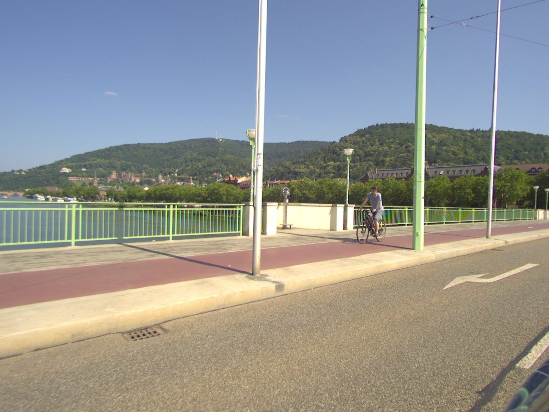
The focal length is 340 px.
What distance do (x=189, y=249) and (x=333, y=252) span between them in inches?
142

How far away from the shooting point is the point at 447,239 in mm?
12429

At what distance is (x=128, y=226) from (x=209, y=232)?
2.52m

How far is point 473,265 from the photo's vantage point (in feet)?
28.5

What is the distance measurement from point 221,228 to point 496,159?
11.3m

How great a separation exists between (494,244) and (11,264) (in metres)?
14.0

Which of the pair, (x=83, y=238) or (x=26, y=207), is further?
(x=83, y=238)

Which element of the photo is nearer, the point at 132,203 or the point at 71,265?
the point at 71,265

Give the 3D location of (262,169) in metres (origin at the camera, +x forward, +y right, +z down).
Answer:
(6.02, -0.21, -0.62)

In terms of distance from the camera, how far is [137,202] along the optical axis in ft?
30.2

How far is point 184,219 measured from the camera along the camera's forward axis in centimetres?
1007

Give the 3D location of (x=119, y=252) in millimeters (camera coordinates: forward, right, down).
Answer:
(7554, -3452, 1001)

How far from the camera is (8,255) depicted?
684cm

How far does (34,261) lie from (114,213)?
248 cm

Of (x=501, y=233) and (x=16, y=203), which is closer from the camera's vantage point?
(x=16, y=203)

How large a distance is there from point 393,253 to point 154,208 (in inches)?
259

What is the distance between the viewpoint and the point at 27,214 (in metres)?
7.51

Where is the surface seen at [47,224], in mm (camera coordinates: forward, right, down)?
(7859, -5267, 413)

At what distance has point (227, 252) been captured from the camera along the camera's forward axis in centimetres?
807

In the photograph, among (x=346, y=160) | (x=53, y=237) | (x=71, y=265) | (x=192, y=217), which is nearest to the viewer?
(x=71, y=265)

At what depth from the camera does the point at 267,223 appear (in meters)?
11.9

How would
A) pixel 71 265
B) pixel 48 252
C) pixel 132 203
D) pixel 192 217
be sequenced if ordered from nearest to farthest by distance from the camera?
pixel 71 265, pixel 48 252, pixel 132 203, pixel 192 217

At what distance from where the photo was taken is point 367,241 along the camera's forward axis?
10.9 meters
